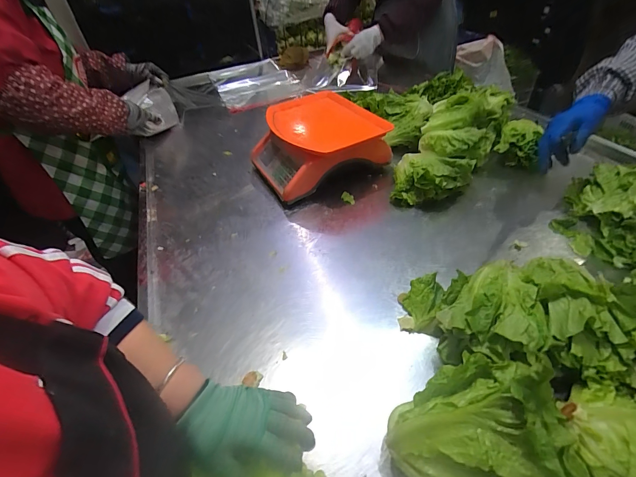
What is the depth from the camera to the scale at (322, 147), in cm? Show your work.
Opposite edges: (259, 173), (387, 120)
Physical size parallel to the image plane ≈ 34.8 cm
Size in pixels = √((387 − 259)² + (173 − 120)²) = 139 px
Focal length ≈ 330 px
Depth = focal length × physical size ÷ size in pixels = 330 × 34.8 ÷ 139 = 82.6 cm
